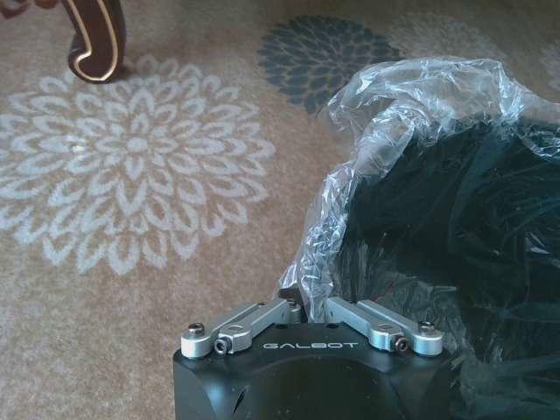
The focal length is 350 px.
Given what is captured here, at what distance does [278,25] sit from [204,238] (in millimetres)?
568

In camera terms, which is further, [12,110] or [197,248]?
[12,110]

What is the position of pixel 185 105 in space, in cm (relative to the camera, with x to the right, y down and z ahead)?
(-17.7, -19.9, 62.7)

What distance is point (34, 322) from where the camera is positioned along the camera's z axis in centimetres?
41.2

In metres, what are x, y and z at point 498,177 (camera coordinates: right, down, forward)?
(0.133, -0.023, 0.211)

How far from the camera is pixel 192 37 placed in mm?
724

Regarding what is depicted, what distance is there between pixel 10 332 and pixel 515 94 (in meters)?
0.535

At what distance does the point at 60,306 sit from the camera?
16.77 inches

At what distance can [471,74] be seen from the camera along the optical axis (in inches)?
7.07

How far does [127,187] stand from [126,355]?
0.798ft

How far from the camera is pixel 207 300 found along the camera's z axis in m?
0.463

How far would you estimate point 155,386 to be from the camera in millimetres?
403

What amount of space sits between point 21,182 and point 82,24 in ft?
0.838

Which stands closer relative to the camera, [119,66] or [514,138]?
[514,138]

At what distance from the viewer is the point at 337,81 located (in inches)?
29.05

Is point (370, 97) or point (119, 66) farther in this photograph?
point (119, 66)

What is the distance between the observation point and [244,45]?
0.743 meters
